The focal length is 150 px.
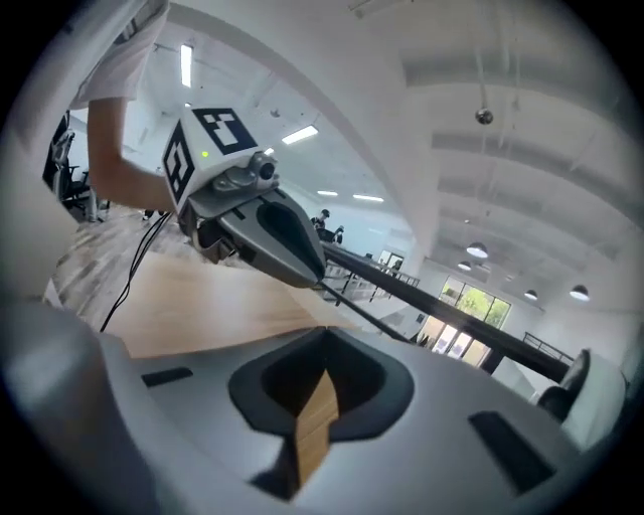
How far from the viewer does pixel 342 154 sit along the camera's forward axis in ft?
13.318

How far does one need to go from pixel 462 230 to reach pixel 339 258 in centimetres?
548.3

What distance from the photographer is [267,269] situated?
0.406ft

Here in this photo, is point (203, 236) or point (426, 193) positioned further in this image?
point (426, 193)

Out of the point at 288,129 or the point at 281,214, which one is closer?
the point at 281,214

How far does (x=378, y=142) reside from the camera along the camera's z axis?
5.065 feet

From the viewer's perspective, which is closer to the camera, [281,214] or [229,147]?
[229,147]

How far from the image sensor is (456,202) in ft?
10.932

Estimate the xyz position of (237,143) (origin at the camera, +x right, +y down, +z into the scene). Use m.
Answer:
(-0.079, -0.097, 0.107)

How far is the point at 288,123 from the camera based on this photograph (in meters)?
3.291

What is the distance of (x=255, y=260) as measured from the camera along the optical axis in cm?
11.9

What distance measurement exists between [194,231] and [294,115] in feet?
14.567

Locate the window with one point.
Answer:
(483, 302)

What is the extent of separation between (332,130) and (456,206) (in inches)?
157.37

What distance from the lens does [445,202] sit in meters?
3.644

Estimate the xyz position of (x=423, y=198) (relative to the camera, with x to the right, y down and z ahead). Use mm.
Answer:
(2246, -1247, 3070)

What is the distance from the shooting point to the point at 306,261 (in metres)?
0.141

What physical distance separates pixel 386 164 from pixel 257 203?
220.7 centimetres
